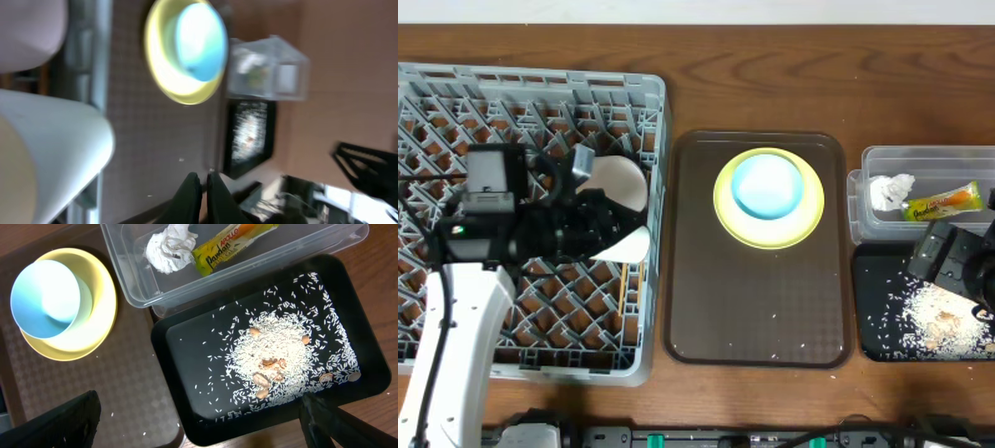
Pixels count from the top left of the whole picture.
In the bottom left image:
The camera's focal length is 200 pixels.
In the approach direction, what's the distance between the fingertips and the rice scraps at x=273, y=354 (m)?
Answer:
0.187 meters
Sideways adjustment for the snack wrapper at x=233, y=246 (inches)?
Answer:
Right by 2.0 inches
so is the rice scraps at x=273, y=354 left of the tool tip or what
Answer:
No
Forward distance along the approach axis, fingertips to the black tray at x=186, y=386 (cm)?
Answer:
18.3 centimeters
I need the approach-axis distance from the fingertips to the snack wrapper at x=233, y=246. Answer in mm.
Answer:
241 millimeters
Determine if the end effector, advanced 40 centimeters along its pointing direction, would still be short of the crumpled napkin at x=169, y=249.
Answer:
No
